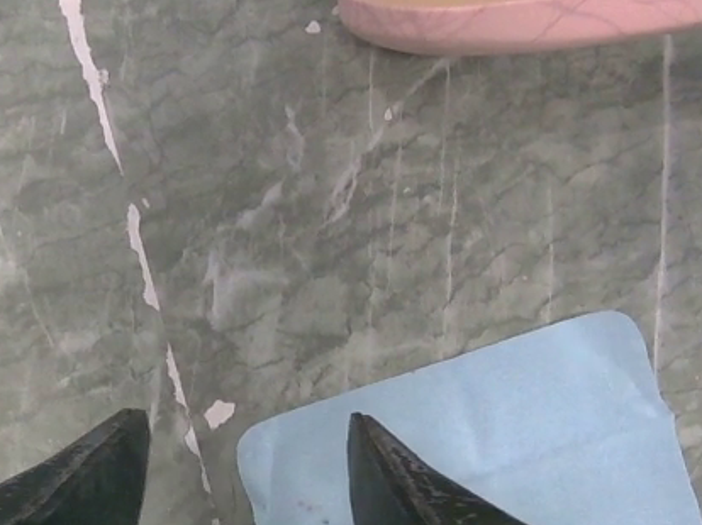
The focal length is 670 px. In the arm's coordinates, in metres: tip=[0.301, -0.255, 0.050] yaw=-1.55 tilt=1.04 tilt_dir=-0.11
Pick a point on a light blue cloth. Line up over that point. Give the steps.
Light blue cloth: pixel (551, 422)
Going straight down, the gripper lands at: (251, 438)
Gap right in the picture ≈ 0.093 m
Gap up in the picture ≈ 0.004 m
Picture right, in the arm's axes = (cos(yaw), sin(yaw)) = (cos(-1.55), sin(-1.55)) = (0.021, -1.000)
Picture up, in the arm's axes = (-sin(yaw), cos(yaw)) = (1.000, 0.021)
Move = gap right × picture right + gap up × picture up = 0.093 × (0.021, -1.000) + 0.004 × (1.000, 0.021) = (0.006, -0.093) m
Target = tip + move = (0.301, -0.255) + (0.006, -0.093) = (0.307, -0.348) m
Length of the move = √(0.006² + (-0.093)²) = 0.093 m
Already lined up (within 0.02 m)? 0.093 ≥ 0.02, so no
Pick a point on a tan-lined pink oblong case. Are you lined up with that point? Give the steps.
Tan-lined pink oblong case: pixel (450, 2)
Going straight down, the gripper lands at: (251, 438)
Gap right in the picture ≈ 0.043 m
Gap up in the picture ≈ 0.108 m
Picture right, in the arm's axes = (cos(yaw), sin(yaw)) = (cos(-1.55), sin(-1.55)) = (0.021, -1.000)
Picture up, in the arm's axes = (-sin(yaw), cos(yaw)) = (1.000, 0.021)
Move = gap right × picture right + gap up × picture up = 0.043 × (0.021, -1.000) + 0.108 × (1.000, 0.021) = (0.109, -0.041) m
Target = tip + move = (0.301, -0.255) + (0.109, -0.041) = (0.410, -0.296) m
Length of the move = √(0.109² + (-0.041)²) = 0.116 m
Lined up (within 0.02 m)? 0.116 ≥ 0.02, so no
